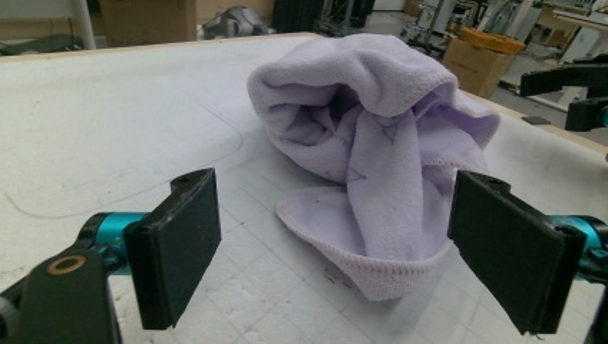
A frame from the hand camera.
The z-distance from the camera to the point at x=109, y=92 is 27.0 centimetres.
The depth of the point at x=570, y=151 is 34.9 centimetres.
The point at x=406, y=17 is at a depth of 457.0 centimetres.
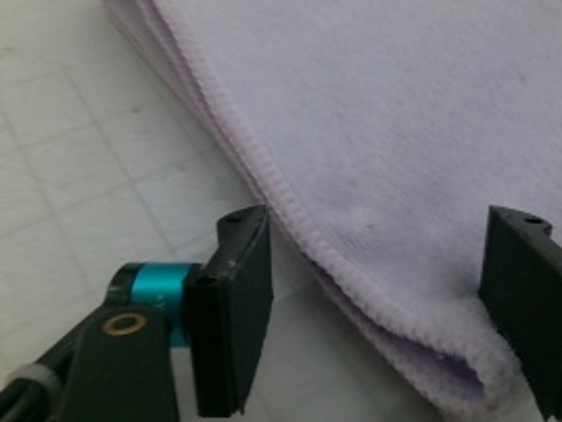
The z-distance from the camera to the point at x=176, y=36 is 11.3 centimetres.
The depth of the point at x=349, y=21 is 15.0 centimetres.
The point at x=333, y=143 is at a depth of 11.6 centimetres.
